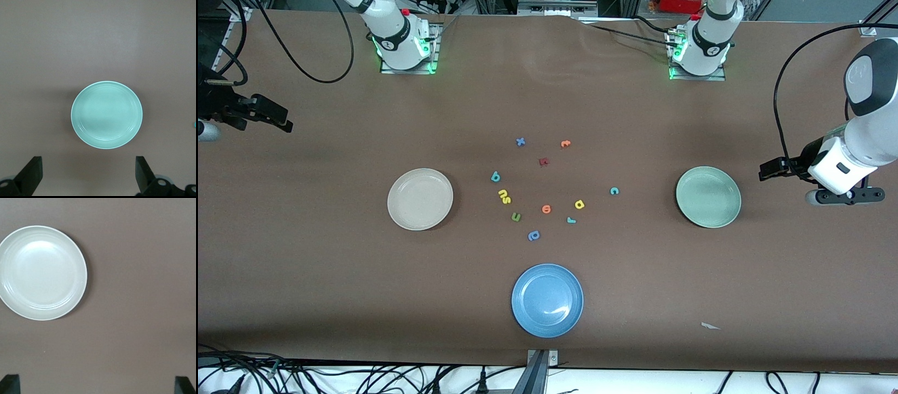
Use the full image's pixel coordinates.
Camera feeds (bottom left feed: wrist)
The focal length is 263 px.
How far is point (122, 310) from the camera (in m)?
0.575
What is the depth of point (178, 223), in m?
0.538
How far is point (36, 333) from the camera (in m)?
0.592
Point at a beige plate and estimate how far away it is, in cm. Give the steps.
Position in the image: (39, 273)
Edge pixels: (39, 226), (39, 320)
Span in pixels = 320 - 226 = 94 px
Real span ~ 19.8 cm
Depth = focal length * real span / span in pixels = 263 * 19.8 / 94 = 55.4 cm
